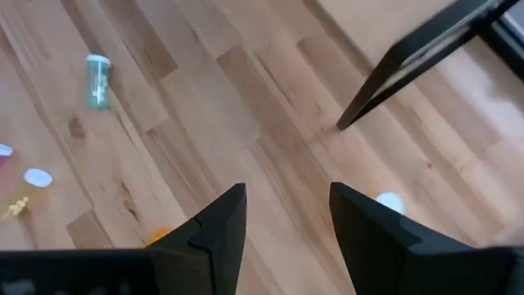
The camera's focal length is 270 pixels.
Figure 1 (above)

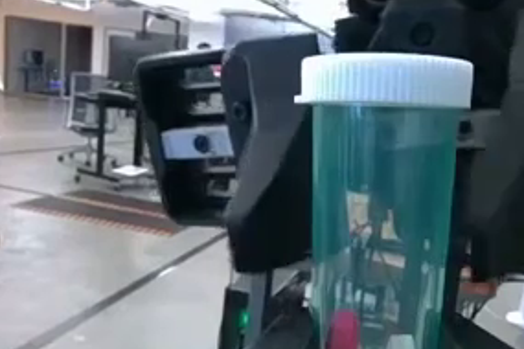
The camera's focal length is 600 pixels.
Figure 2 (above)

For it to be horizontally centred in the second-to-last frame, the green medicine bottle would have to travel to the right.
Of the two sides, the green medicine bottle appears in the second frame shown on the right.
